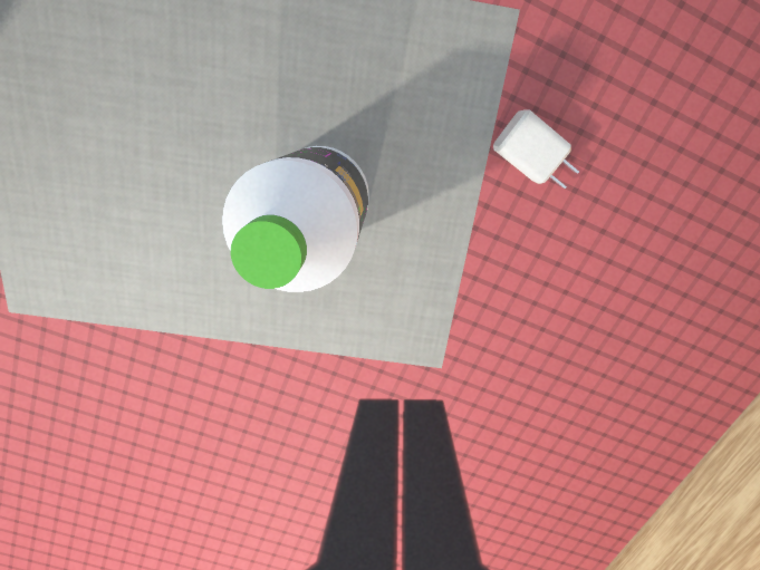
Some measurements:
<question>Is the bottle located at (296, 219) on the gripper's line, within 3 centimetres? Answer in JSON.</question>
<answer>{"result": false}</answer>
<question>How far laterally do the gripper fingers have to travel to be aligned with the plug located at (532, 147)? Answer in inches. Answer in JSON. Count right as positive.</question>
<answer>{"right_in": 3.4}</answer>
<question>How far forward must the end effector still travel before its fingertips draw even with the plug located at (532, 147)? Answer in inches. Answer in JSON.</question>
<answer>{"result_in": 9.5}</answer>
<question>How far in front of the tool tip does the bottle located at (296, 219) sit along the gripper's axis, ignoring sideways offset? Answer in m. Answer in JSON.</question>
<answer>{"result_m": 0.131}</answer>
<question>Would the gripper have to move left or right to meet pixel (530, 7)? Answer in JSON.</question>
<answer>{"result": "right"}</answer>
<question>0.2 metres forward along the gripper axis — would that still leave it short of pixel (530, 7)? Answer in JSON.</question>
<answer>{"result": true}</answer>
